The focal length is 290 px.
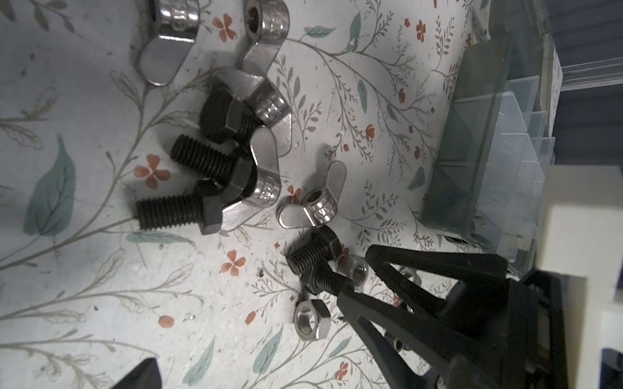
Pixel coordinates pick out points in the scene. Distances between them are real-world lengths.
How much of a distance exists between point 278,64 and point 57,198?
0.403ft

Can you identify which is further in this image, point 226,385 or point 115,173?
point 226,385

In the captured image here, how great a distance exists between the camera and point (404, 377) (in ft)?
0.529

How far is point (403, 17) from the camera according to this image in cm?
25.0

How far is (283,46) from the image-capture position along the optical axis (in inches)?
6.76

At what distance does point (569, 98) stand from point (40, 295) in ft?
3.200

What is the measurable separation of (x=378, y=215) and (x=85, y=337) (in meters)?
0.209

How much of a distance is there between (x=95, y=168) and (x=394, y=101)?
0.220 meters

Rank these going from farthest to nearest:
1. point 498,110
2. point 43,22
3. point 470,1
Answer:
point 470,1
point 498,110
point 43,22

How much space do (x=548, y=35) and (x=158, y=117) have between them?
66.6 centimetres

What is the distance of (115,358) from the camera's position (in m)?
0.125

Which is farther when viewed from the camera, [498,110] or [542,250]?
[498,110]

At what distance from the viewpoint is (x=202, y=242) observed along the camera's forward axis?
0.148 m

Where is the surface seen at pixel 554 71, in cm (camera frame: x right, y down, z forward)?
(50.2, -23.6, 62.7)

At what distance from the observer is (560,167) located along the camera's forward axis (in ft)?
0.355

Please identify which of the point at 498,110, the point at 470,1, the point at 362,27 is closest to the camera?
the point at 362,27

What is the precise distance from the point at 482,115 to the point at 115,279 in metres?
0.315

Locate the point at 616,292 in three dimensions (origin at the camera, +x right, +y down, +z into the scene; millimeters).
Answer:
(100, 30, 97)

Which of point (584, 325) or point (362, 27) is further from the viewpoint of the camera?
point (362, 27)

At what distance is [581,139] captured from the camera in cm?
68.4

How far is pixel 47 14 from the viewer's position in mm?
103

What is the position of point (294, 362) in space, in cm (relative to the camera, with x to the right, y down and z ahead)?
(-1.2, 11.2, 20.1)

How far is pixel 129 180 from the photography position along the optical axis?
124mm
